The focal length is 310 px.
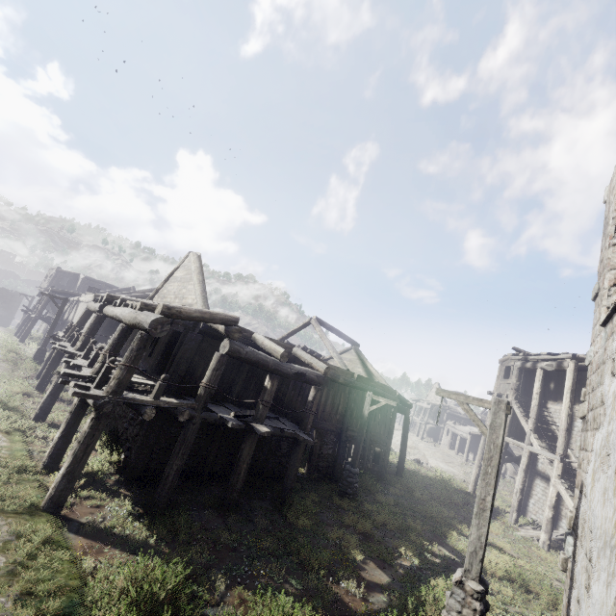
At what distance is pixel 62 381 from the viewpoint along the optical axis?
880 centimetres

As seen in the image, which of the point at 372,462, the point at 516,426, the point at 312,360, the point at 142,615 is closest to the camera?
the point at 142,615

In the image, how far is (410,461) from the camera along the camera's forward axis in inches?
1038

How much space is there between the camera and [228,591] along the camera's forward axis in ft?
21.4

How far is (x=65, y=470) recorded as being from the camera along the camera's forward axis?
23.6 feet

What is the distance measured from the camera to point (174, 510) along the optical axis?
8039 millimetres

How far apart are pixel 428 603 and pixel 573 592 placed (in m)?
3.36

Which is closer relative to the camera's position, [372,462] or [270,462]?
[270,462]

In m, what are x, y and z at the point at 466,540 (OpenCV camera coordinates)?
(6.75, 9.91, 13.13)

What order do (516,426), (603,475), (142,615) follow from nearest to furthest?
(603,475) → (142,615) → (516,426)

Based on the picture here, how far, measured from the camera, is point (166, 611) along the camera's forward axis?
5496mm

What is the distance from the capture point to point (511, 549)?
1382 centimetres

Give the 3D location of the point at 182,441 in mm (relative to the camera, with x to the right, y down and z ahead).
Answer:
(-3572, 3790, 8758)

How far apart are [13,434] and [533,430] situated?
967 inches

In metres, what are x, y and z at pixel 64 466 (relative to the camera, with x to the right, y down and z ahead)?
(-5.70, 3.71, 7.22)

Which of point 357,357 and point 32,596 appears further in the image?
point 357,357

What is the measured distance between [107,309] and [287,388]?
8267 mm

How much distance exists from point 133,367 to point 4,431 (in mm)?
6237

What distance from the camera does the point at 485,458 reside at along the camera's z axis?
6543 millimetres

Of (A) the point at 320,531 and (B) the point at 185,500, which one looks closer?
(B) the point at 185,500

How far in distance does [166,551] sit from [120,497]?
242 cm

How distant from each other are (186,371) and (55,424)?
604 cm

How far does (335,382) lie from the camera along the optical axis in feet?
53.9
